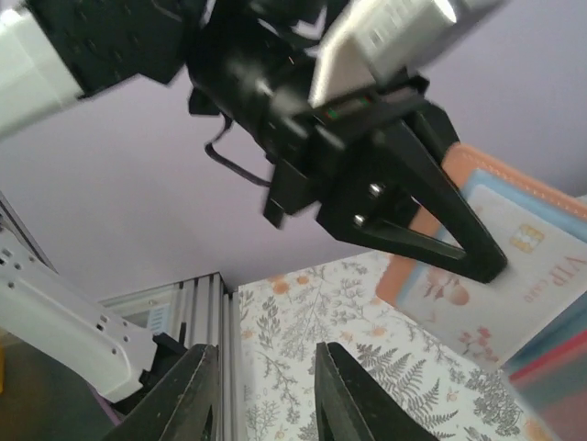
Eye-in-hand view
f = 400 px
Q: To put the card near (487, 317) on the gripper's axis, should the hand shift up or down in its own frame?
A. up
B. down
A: B. down
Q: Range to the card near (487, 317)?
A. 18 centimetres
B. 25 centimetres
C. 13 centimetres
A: A. 18 centimetres
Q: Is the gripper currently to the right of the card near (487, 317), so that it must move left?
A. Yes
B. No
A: B. No
